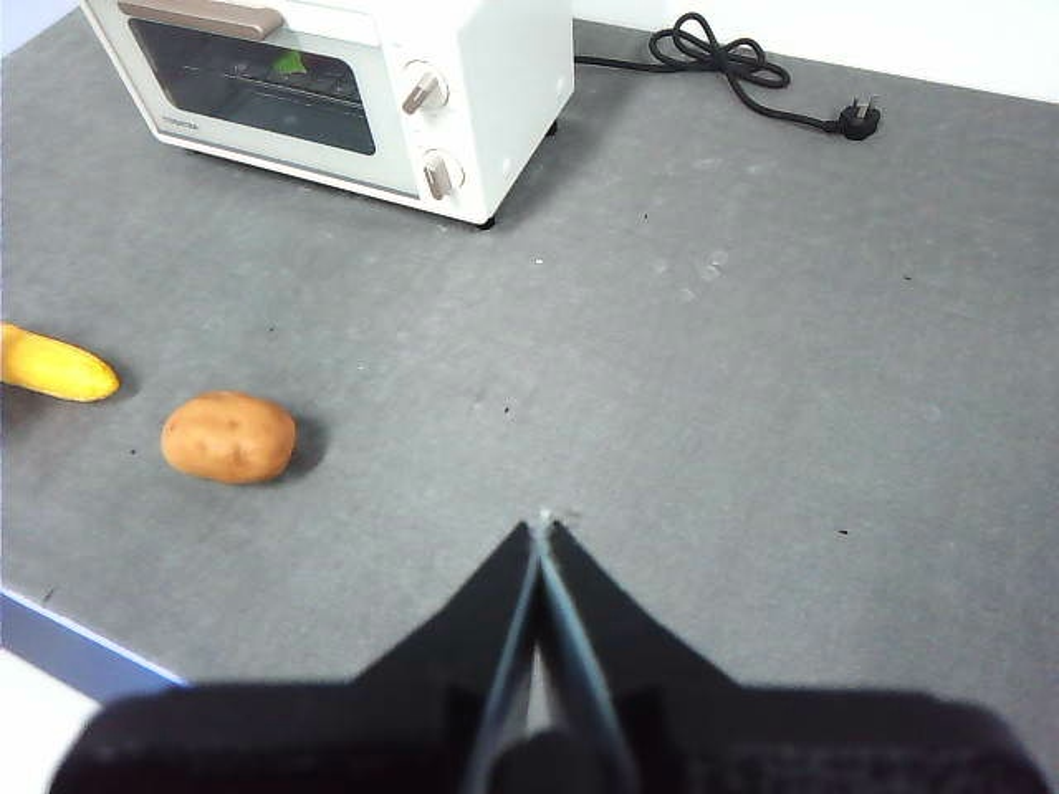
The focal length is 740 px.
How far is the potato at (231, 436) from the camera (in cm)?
50.5
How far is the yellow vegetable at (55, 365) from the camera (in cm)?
55.8
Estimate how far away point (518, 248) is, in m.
0.663
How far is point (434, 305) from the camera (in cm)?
63.0
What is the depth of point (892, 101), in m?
0.758
